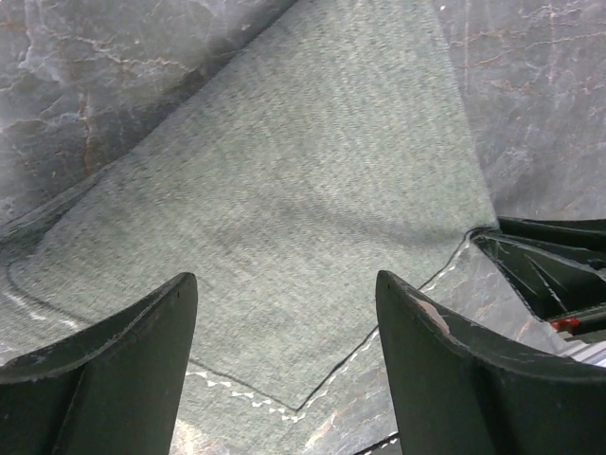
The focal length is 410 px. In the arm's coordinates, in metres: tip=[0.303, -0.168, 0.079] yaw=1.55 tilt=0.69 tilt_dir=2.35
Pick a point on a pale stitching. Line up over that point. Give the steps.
Pale stitching: pixel (242, 395)
Spot straight below the gripper: (214, 218)
Error right in the picture ≈ 0.012 m
Error up in the picture ≈ -0.128 m
Picture right, in the arm's axes = (cos(yaw), sin(yaw)) = (cos(1.55), sin(1.55)) = (0.021, 1.000)
Picture up, in the arm's axes = (-sin(yaw), cos(yaw)) = (-1.000, 0.021)
Move = error right * picture right + error up * picture up = 0.012 * (0.021, 1.000) + (-0.128) * (-1.000, 0.021) = (0.128, 0.009) m
Goal = tip + move = (0.303, -0.168) + (0.128, 0.009) = (0.431, -0.159) m
Distance to move = sqrt(0.128^2 + 0.009^2) = 0.128 m
Lined up before the move (within 0.02 m)? 0.128 >= 0.02, so no
